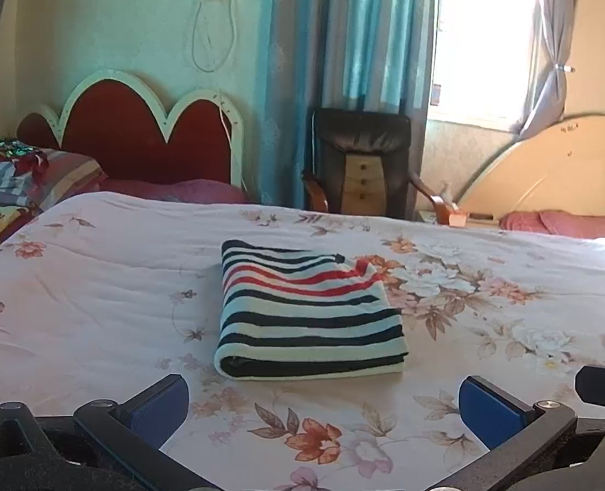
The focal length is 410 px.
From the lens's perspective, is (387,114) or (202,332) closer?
(202,332)

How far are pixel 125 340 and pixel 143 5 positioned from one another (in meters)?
1.999

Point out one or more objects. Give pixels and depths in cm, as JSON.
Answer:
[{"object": "floral quilt", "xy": [76, 296], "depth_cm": 56.0}, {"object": "red scalloped headboard", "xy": [143, 129], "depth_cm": 198.0}, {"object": "striped garment", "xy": [308, 308], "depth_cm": 51.6}, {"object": "dark chair", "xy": [361, 164], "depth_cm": 179.7}]

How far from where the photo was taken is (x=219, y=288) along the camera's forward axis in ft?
2.053

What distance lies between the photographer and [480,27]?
69.22 inches

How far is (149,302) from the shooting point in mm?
578

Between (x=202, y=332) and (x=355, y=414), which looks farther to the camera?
(x=202, y=332)

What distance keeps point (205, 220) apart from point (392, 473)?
0.651 meters

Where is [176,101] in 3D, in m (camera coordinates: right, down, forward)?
(-0.648, -0.746, 1.979)

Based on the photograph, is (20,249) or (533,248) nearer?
(20,249)

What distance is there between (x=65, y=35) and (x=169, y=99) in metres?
0.819

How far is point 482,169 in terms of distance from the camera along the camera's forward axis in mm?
2057

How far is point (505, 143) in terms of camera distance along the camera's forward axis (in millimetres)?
1991

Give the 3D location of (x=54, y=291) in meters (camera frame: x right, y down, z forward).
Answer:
(-0.385, 0.063, 0.555)

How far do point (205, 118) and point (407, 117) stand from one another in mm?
973

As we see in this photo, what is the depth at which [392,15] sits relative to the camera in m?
1.675

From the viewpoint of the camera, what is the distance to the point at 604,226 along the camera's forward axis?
1.892 meters

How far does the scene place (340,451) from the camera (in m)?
0.361
